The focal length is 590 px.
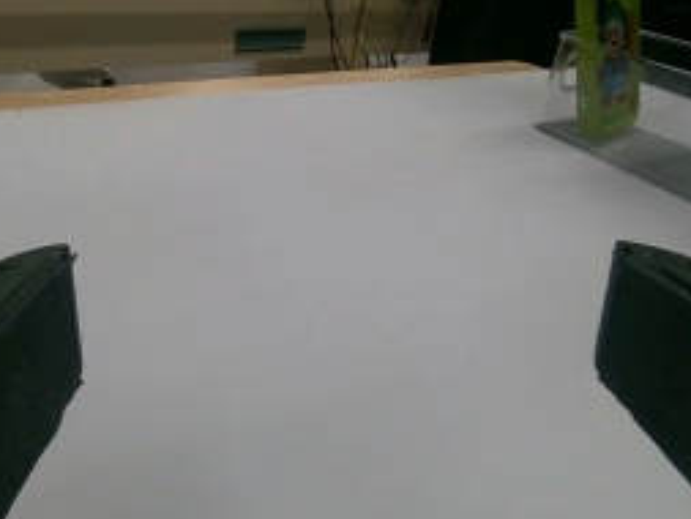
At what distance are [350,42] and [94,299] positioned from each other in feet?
5.361

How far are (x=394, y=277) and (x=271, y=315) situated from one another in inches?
2.60

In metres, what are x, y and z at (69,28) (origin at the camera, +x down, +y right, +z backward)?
(-0.539, -0.642, -1.285)

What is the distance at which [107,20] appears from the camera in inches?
51.96

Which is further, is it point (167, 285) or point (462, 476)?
point (167, 285)

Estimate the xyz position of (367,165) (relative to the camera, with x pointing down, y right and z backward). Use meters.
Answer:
(-0.060, 0.013, -0.377)

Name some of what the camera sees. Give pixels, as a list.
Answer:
- clear holder (566, 64)

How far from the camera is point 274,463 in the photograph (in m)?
0.179

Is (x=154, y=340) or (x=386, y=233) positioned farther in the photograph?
(x=386, y=233)

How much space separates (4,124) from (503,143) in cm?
34.6

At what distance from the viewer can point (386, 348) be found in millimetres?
233

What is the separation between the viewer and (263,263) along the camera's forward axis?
267mm

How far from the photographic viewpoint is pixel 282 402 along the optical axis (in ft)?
0.655

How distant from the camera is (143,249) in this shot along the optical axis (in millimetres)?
261

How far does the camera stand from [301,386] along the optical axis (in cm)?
20.8

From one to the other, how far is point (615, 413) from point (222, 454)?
0.140 meters

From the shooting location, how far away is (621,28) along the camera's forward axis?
45.2 centimetres

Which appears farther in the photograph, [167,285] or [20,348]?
[167,285]
